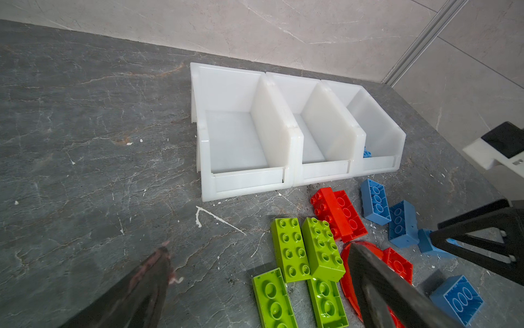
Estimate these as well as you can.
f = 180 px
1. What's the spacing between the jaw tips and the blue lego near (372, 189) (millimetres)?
approx. 287 millimetres
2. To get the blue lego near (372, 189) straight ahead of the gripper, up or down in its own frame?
down
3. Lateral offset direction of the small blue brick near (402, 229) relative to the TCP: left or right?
right
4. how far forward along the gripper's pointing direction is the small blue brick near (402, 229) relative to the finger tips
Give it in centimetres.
approx. 13.6 centimetres
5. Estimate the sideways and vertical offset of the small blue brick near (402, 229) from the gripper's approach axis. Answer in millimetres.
right: 215 millimetres, down: 128 millimetres
